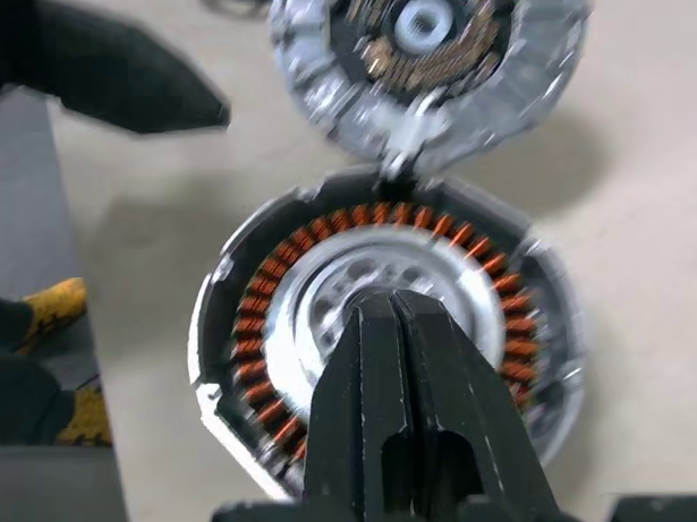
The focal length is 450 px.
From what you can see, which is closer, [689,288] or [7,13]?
[7,13]

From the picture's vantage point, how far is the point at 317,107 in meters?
0.135

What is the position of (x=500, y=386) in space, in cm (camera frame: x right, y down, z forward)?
(2.3, 1.9, 6.9)

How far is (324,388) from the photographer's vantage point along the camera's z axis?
6.9cm

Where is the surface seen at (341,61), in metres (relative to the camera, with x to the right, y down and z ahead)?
(-0.002, -0.061, 0.136)

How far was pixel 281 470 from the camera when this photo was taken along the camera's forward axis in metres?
0.102

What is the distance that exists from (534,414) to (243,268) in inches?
3.29

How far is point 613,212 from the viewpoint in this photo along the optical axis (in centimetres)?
15.5

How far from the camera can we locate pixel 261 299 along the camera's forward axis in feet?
0.407

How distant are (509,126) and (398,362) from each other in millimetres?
90

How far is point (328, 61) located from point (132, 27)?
5.5 cm

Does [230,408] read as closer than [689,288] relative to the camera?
Yes

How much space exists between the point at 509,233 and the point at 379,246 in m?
0.036

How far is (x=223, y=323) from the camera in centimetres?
12.0

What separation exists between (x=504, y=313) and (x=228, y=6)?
0.709 ft

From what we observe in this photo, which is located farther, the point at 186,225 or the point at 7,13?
the point at 186,225

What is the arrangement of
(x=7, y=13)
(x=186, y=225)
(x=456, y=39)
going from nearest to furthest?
(x=7, y=13)
(x=456, y=39)
(x=186, y=225)

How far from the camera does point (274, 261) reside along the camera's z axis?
12.9 cm

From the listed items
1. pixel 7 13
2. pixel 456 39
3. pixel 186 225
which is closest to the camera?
pixel 7 13

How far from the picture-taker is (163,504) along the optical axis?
0.120 metres

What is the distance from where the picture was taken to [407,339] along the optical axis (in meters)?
0.078

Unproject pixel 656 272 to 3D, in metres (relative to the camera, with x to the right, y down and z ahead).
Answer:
(0.098, 0.004, 0.143)

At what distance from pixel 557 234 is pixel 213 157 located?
133mm
